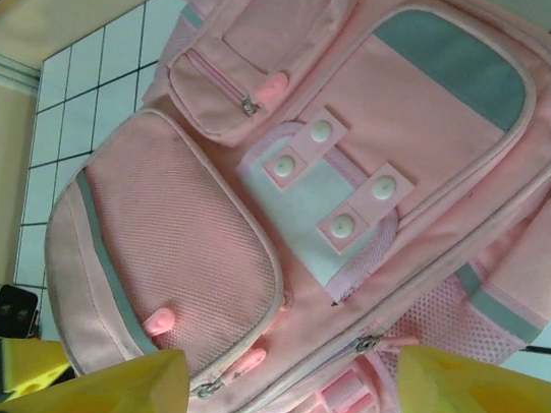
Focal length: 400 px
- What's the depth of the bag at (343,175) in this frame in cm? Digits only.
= 24.9
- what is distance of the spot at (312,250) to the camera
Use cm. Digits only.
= 24.5
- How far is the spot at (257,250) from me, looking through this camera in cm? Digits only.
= 24.1
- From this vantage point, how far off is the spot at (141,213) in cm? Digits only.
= 28.7
